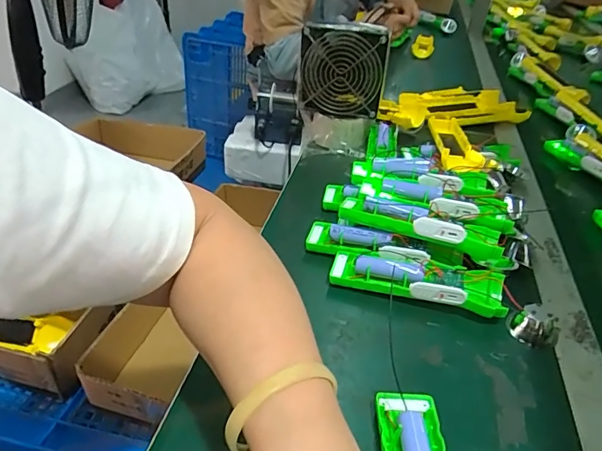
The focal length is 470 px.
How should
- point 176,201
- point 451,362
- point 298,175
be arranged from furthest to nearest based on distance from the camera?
1. point 298,175
2. point 451,362
3. point 176,201

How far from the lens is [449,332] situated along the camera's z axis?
1.380ft

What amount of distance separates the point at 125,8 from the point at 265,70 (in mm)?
1766

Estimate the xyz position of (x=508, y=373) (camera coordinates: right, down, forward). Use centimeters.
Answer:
(17.3, 12.4, 38.9)

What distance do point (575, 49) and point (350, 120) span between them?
102.7 cm

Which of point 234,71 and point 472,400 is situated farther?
point 234,71

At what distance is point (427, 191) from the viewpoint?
0.508 metres

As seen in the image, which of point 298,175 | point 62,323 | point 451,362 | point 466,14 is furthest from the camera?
point 466,14

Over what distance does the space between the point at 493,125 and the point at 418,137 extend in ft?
0.451

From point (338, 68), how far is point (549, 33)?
103.2 centimetres

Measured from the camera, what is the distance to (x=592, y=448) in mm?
337

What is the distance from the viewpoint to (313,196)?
1.992 ft

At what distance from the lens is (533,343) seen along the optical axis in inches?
16.44

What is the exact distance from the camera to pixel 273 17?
3.625 feet

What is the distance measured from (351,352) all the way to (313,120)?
42.1 cm

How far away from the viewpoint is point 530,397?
1.215 feet

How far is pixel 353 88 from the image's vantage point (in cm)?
66.5

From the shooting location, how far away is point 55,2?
100.2 centimetres

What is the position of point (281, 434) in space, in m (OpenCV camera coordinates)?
(-0.009, 0.089, 0.199)

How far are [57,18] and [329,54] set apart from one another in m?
0.713

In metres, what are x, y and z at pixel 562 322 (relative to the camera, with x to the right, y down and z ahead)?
(0.248, 0.092, 0.441)

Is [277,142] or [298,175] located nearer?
[298,175]

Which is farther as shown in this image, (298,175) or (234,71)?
(234,71)
